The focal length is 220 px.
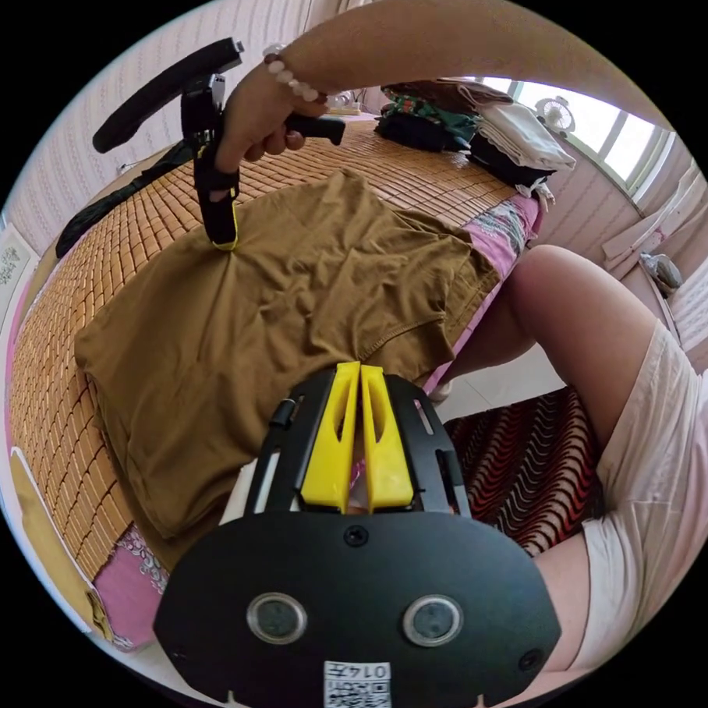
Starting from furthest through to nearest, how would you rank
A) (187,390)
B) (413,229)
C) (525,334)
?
(525,334) > (413,229) > (187,390)

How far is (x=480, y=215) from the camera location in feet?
1.224

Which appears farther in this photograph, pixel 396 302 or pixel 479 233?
pixel 479 233

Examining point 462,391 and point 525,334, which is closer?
point 525,334

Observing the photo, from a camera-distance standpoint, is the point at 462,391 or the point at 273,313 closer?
the point at 273,313

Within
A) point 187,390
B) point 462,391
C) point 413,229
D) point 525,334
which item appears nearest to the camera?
point 187,390

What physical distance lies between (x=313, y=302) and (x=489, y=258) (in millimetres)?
309

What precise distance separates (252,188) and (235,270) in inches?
11.09

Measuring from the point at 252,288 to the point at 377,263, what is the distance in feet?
0.477

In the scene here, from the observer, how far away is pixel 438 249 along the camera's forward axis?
0.251 meters

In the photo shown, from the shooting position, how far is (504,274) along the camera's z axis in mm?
347

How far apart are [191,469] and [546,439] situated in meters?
0.459

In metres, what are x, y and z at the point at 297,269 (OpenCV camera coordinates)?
(-0.065, -0.096, 0.235)

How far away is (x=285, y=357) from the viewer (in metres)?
0.194

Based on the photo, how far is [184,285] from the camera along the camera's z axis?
0.210 metres

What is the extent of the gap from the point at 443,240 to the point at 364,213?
0.120 metres

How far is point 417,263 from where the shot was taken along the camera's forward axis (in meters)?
0.246

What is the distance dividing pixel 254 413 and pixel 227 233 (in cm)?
20.6

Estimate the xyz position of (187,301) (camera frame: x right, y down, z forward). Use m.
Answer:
(-0.189, -0.061, 0.204)

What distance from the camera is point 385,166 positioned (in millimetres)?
425

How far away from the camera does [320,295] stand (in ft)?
0.732

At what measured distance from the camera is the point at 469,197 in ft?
1.318

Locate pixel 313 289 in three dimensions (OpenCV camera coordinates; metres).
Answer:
(-0.044, -0.068, 0.226)
